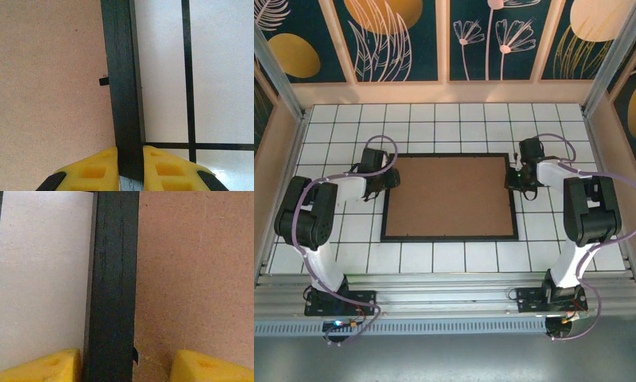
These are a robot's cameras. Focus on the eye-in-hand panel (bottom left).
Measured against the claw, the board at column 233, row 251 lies right.
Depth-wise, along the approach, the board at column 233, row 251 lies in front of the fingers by 0.040 metres.
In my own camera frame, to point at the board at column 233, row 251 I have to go up.
